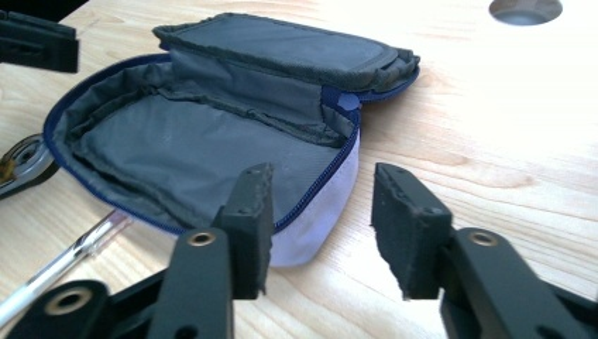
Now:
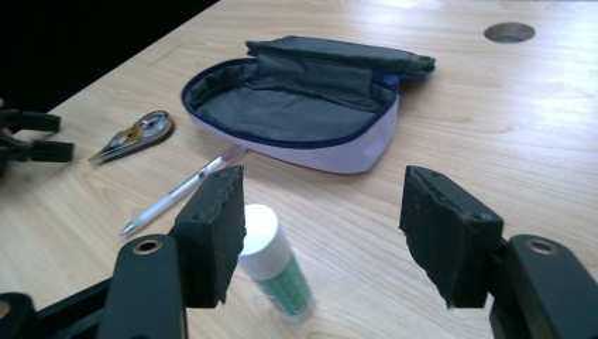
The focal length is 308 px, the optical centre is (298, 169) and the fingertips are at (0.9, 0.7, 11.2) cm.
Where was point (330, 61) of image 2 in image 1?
[262, 68]
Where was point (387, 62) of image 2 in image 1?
[341, 77]
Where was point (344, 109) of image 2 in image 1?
[286, 140]
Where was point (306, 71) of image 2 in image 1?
[234, 78]
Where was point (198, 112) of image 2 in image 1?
[80, 142]
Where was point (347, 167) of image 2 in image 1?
[280, 261]
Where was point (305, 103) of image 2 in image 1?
[233, 127]
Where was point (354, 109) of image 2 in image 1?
[300, 140]
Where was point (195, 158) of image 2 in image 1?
[82, 213]
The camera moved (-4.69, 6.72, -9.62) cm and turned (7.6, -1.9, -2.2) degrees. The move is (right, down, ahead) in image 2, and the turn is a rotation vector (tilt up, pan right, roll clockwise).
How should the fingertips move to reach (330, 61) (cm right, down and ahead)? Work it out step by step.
Match in image 1: (262, 68)
Lens distortion: small
Without the rotation = (262, 68) rotated by (-7.6, 1.9, 2.2) degrees = (276, 111)
Disparity in x = 276 − 330 = -54 px
Pixels from centre = 276 − 298 = -22 px
Depth = (focal length × move right − pixels from centre × move ahead) / disparity = (308 × (-4.69) − (-22) × (-9.62)) / (-54) = (-1444.52 − 211.64) / (-54) = -1656.16 / (-54) = 30.7 cm
Right of the camera = (x − centre x) × depth / focal length = (330 − 298) × 30.7 / 308 = 3.2 cm
Down from the camera = (y − centre y) × depth / focal length = (61 − 169) × 30.7 / 308 = -10.8 cm
From the fingertips = (right, down, depth) − fingertips = (3.2, -10.8, 30.7) − (0.9, 0.7, 11.2) = (2.3, -11.5, 19.5) cm
Between the fingers? no
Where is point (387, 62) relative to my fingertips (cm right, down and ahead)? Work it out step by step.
Match in image 1: (341, 77)
Lens distortion: small
Without the rotation = (341, 77) rotated by (-7.6, 1.9, 2.2) degrees = (353, 122)
Disparity in y = 122 − 62 = 60 px
Pixels from centre = 122 − 169 = -47 px
Depth = (focal length × move down − pixels from centre × move ahead) / disparity = (308 × 6.72 − (-47) × (-9.62)) / 60 = (2069.76 − 452.14) / 60 = 1617.62 / 60 = 27.0 cm
Right of the camera = (x − centre x) × depth / focal length = (387 − 298) × 27.0 / 308 = 7.8 cm
Down from the camera = (y − centre y) × depth / focal length = (62 − 169) × 27.0 / 308 = -9.4 cm
From the fingertips = (right, down, depth) − fingertips = (7.8, -9.4, 27.0) − (0.9, 0.7, 11.2) = (6.9, -10.1, 15.8) cm
Between the fingers? no
